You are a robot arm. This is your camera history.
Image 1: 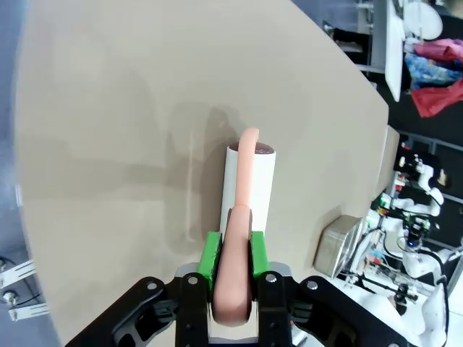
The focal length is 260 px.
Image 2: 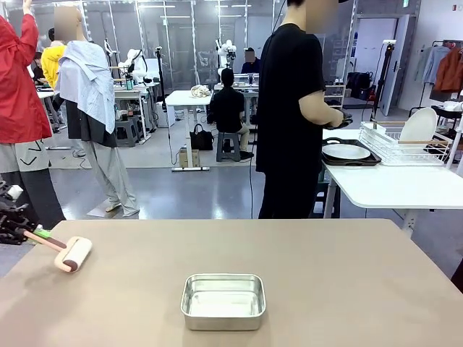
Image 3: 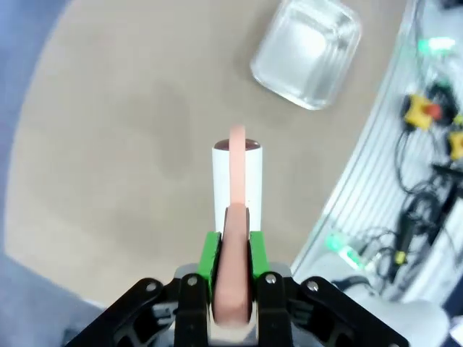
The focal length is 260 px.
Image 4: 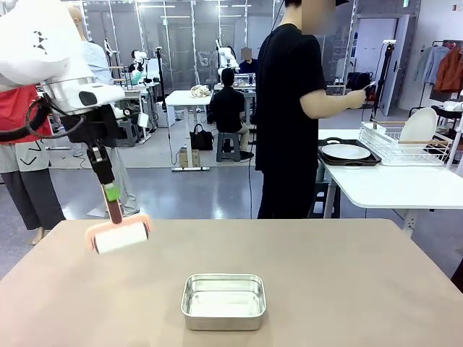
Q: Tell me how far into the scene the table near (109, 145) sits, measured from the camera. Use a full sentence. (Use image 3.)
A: Along the camera's viewing axis, the table near (109, 145) is 15.8 in out.
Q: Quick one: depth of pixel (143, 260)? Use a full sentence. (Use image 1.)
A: Pixel (143, 260) sits 8.1 in from the camera.
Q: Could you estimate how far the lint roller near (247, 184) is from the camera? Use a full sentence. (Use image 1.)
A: Measured from the camera, the lint roller near (247, 184) is 6.8 in away.
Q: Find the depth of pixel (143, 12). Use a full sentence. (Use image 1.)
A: The depth at pixel (143, 12) is 5.8 in.
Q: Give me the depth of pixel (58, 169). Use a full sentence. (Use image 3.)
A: The distance from the camera to pixel (58, 169) is 15.7 in.
